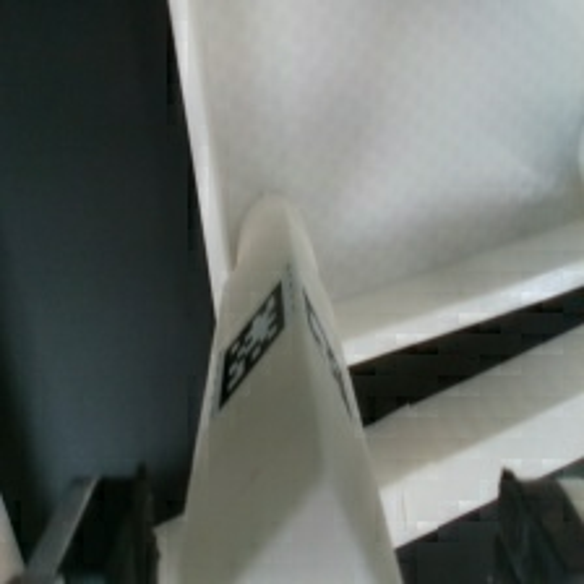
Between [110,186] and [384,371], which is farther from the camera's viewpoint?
[384,371]

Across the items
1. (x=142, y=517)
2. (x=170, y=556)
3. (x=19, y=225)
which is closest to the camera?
(x=142, y=517)

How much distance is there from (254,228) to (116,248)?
0.211 feet

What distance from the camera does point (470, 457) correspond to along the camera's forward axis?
190mm

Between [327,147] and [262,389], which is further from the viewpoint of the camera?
[327,147]

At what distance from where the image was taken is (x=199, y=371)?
0.198 metres

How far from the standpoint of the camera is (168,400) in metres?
0.199

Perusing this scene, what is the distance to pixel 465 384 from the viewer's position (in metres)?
0.214

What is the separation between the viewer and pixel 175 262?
7.33 inches

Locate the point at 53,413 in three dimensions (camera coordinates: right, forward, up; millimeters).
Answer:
(-114, 194, -33)

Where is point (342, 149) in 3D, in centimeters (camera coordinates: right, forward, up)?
(2.1, 18.3, 3.4)

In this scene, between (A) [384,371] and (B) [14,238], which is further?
(A) [384,371]

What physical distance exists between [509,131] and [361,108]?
0.234 feet

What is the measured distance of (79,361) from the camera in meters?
0.190

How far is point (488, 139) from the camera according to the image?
0.626ft

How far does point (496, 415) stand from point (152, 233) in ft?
0.546

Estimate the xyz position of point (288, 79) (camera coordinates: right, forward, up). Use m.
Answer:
(-0.003, 0.175, 0.050)

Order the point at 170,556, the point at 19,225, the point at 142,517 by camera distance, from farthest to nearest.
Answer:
the point at 170,556, the point at 19,225, the point at 142,517

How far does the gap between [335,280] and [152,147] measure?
0.088 meters

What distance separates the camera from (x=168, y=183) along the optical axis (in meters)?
0.179

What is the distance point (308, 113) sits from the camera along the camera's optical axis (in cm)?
17.8

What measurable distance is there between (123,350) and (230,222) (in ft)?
0.200

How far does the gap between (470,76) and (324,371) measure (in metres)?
0.137
